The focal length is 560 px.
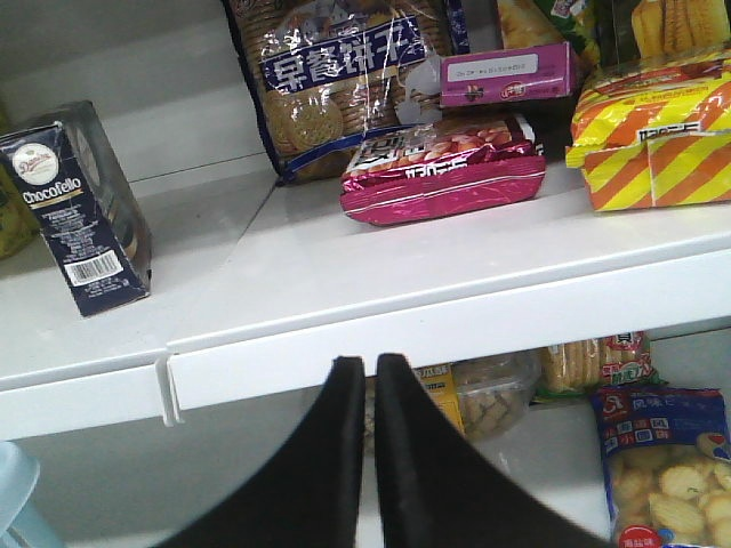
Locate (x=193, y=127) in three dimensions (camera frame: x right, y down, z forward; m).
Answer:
(-0.186, -0.141, 0.608)

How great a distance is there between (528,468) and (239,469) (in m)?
0.320

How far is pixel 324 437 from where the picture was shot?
3.25 inches

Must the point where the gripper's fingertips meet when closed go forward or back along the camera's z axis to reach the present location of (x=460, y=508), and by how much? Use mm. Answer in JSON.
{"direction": "back", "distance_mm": 56}

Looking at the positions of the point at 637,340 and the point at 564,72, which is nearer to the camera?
the point at 564,72

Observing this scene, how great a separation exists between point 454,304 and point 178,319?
16.9 centimetres

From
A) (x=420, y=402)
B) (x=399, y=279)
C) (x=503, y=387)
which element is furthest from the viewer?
(x=503, y=387)

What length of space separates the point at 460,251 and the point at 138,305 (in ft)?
0.694

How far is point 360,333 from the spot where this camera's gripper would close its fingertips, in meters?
0.150

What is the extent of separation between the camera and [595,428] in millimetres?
565

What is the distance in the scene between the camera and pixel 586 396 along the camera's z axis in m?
0.597

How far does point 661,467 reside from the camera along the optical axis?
46.6 centimetres

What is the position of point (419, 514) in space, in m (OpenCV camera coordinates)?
(0.006, 0.029, 0.064)

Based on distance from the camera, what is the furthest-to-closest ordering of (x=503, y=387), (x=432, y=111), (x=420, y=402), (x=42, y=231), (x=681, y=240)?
(x=503, y=387)
(x=432, y=111)
(x=42, y=231)
(x=681, y=240)
(x=420, y=402)

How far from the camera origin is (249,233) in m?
0.431

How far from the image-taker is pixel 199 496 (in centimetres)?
62.8

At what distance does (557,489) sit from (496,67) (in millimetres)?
375

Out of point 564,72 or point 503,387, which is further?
point 503,387

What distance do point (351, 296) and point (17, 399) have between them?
198 millimetres

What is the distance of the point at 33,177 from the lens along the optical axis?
0.324m

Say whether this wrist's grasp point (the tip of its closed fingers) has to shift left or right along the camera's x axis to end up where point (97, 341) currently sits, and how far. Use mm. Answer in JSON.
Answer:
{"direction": "left", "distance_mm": 158}

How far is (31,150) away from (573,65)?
1.105 ft

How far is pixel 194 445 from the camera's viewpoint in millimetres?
703

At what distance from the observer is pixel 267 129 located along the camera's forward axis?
0.518 m

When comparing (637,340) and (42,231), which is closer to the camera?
(42,231)

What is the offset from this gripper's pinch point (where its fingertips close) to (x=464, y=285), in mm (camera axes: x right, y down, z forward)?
(46, -17, 146)

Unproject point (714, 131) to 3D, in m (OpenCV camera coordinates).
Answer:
(0.151, -0.055, 0.247)
